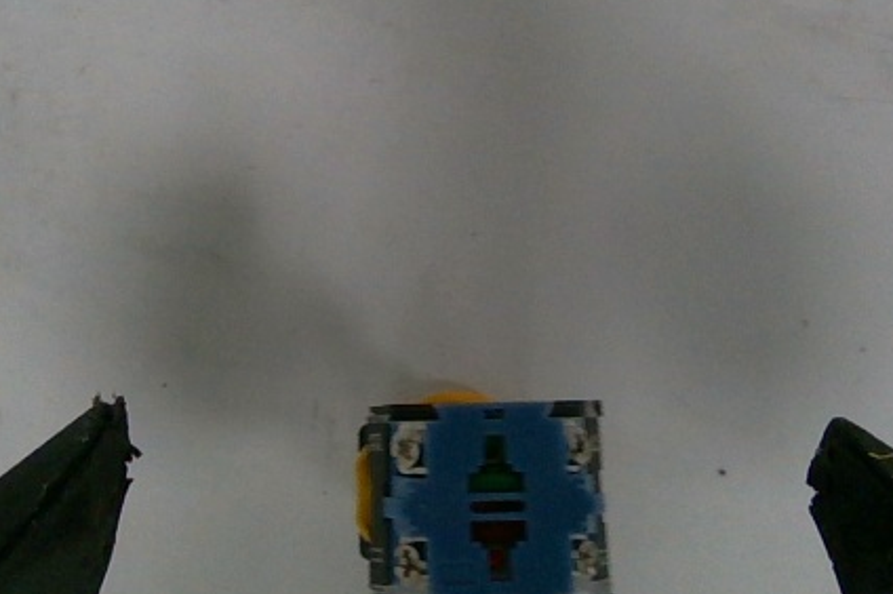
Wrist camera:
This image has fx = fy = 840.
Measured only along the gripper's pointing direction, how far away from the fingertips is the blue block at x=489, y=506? 0.2 inches along the approach axis.
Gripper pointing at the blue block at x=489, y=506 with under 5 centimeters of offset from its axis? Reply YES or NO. YES.
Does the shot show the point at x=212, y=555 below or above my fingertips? In the shot, the point at x=212, y=555 is below the fingertips.
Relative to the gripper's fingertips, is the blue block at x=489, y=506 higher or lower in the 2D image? The blue block at x=489, y=506 is lower in the 2D image.
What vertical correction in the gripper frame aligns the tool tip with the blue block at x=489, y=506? The gripper should go 0.9 inches down.
